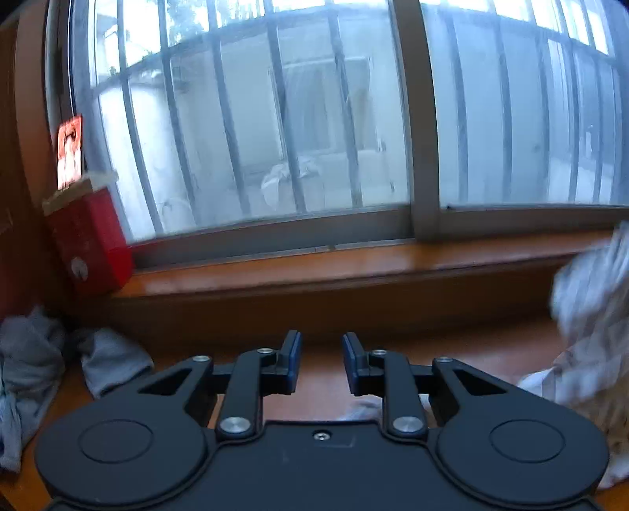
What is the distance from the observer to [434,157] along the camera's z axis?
39.8cm

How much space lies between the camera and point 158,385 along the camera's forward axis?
0.073m

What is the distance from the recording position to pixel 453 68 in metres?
0.355

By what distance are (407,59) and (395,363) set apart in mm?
417

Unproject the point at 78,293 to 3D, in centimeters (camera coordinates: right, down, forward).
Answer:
(-48.4, 6.6, 44.3)

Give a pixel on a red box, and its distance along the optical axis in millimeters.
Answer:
[91, 244], 405 millimeters

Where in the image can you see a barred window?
[275,118]

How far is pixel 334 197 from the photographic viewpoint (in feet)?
1.696

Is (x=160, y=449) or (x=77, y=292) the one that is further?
(x=77, y=292)

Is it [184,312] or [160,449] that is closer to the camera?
[160,449]

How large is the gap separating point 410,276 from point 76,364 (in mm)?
625

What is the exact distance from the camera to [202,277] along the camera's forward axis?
1.497 ft

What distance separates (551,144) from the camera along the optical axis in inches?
15.01

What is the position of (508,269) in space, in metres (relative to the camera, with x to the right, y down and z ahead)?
(0.279, 0.012, 0.365)

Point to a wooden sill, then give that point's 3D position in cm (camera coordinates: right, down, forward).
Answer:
(315,271), at (-0.4, 1.5, 42.6)

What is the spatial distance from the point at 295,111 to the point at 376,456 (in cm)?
50.3

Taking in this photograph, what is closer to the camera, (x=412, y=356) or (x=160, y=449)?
(x=160, y=449)

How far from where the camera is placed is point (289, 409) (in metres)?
0.318

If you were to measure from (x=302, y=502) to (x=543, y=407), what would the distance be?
62 millimetres

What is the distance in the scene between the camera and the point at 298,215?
52.4 centimetres
